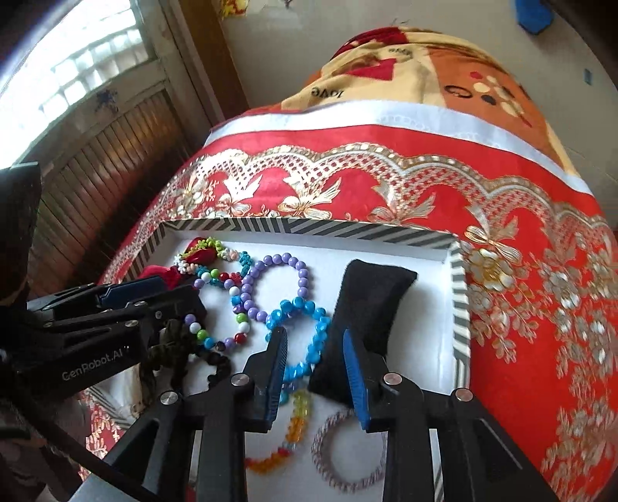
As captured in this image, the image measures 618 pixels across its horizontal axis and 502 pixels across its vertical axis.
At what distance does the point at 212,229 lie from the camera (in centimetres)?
24.5

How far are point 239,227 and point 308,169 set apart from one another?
0.114 m

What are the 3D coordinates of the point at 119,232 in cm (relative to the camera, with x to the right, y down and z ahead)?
(-44.1, -9.7, 41.2)

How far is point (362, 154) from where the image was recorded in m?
0.254

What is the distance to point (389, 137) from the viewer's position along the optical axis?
0.811 ft

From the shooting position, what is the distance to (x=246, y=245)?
24.7 cm

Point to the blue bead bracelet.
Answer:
[299, 309]

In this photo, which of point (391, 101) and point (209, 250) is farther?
point (391, 101)

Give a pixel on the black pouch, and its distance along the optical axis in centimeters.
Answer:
[367,304], 15.0 centimeters

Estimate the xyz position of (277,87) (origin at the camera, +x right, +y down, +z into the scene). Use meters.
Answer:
(-0.099, -0.554, 0.540)

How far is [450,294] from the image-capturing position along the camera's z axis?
162 mm

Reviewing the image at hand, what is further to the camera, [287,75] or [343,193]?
[287,75]

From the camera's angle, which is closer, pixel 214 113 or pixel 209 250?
pixel 209 250

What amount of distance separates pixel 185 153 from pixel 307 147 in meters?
0.448

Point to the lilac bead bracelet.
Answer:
(276,285)

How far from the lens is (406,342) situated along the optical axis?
16.1 centimetres

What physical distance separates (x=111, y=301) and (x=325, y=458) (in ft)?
0.610

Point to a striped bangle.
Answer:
(340, 448)

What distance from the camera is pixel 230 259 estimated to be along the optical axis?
239 mm

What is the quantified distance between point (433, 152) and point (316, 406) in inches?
11.31

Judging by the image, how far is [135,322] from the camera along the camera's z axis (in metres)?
0.087
